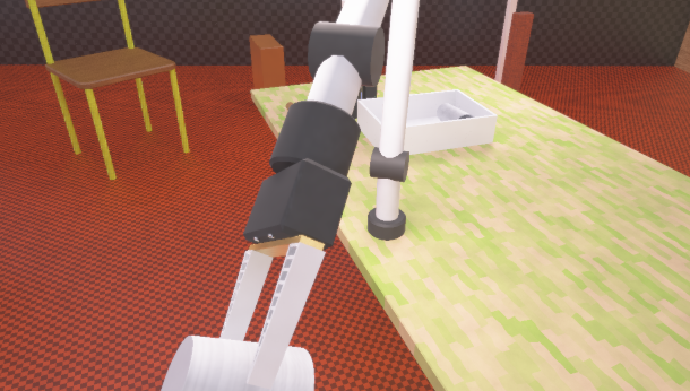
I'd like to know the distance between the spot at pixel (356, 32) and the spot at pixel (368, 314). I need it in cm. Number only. 123.5
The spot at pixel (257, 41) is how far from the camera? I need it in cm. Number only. 277.8
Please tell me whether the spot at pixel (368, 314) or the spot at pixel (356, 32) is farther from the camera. spot at pixel (368, 314)
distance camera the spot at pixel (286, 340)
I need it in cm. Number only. 33.0
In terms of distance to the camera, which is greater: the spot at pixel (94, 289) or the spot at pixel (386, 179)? spot at pixel (94, 289)
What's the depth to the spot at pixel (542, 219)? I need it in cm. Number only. 93.5
